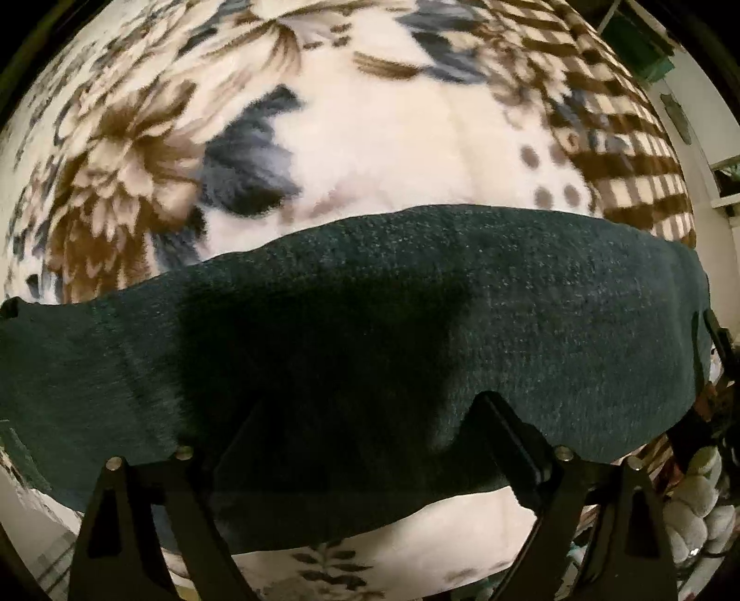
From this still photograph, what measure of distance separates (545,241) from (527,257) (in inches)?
0.55

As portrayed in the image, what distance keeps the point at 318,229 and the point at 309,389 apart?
6.5 cm

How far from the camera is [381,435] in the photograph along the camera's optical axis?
11.0 centimetres

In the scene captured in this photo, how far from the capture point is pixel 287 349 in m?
0.109

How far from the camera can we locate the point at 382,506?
0.357ft

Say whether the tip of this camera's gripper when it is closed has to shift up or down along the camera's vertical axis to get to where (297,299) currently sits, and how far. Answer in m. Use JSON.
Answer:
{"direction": "up", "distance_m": 0.039}

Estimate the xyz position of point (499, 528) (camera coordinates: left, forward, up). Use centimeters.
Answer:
(-8.1, 12.7, -13.9)

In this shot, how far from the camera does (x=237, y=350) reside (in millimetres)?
108

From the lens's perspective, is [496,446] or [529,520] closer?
[496,446]

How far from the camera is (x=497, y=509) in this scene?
0.411 ft

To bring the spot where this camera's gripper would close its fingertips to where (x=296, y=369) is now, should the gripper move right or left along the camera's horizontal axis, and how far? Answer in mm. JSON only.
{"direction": "left", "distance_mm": 30}

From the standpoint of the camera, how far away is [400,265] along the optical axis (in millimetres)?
107

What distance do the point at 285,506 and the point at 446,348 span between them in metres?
0.106

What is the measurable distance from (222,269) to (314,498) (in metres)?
0.111

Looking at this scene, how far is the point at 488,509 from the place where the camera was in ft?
0.409

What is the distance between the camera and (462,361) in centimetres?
11.0

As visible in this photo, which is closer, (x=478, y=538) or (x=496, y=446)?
(x=496, y=446)

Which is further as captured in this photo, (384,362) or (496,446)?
(384,362)

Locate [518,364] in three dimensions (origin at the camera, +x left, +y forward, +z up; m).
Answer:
(-0.064, 0.110, -0.023)

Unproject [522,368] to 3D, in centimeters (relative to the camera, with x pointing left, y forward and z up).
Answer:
(-6.6, 11.0, -2.5)

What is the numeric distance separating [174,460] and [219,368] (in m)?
0.050

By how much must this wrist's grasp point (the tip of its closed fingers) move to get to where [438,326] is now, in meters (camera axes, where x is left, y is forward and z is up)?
(-0.027, -0.020, 0.029)

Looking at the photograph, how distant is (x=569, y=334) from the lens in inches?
4.33

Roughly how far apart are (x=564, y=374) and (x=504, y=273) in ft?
0.190

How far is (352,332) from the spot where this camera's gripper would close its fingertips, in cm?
3.5
